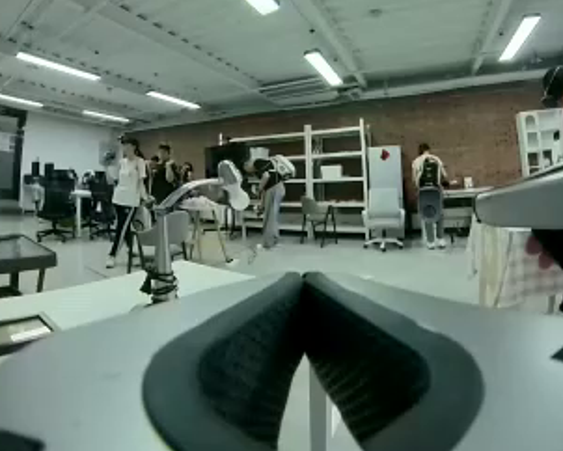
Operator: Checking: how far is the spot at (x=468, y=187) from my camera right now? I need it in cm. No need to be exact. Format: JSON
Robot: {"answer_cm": 413}
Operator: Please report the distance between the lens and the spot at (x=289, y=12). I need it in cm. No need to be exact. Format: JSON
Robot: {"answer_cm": 239}
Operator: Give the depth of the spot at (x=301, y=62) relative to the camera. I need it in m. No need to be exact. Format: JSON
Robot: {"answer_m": 3.76}
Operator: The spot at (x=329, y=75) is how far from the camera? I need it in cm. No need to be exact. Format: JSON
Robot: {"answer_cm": 336}
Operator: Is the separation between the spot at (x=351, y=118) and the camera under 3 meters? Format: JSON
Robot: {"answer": false}
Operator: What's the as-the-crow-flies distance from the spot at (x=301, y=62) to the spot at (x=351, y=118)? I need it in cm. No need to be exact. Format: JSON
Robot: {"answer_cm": 144}
